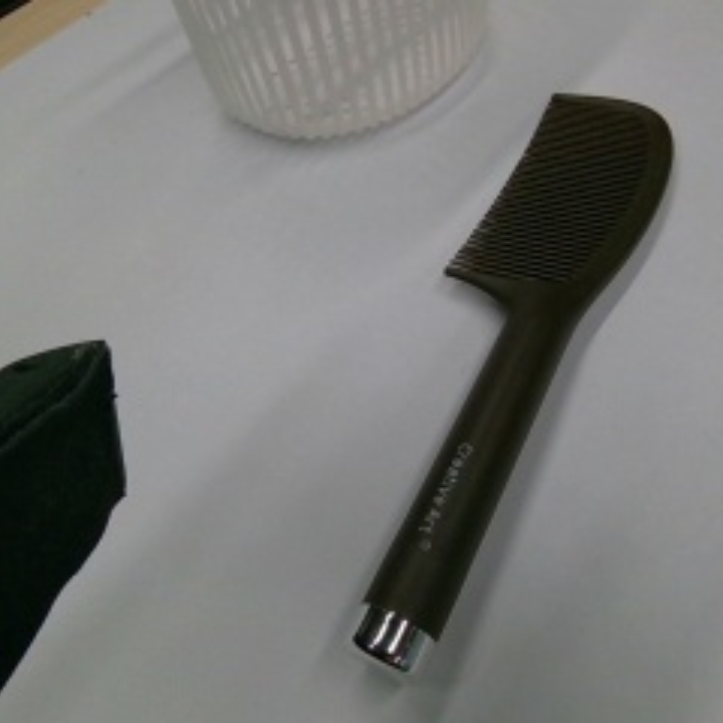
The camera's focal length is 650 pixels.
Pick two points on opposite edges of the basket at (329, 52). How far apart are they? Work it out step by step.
Actual size ≈ 10.4 cm
Edge pixels: (203, 70), (465, 70)
Size in the image = 465 − 203 = 262 px
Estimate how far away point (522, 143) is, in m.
0.243
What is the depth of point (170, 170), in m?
0.259
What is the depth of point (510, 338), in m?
0.178
